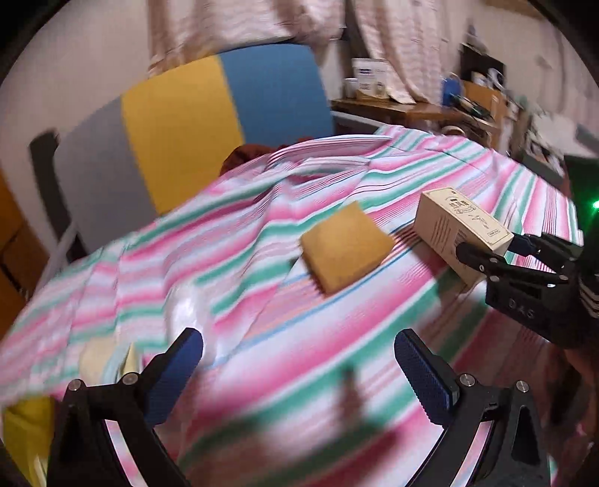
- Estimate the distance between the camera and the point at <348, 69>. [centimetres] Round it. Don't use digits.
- ninety-two centimetres
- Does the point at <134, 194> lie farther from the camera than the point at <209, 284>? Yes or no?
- yes
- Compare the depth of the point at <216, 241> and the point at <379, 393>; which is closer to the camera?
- the point at <379, 393>
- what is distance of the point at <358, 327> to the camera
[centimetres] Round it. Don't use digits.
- seventeen centimetres
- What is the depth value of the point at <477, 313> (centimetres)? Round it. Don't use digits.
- fifteen centimetres
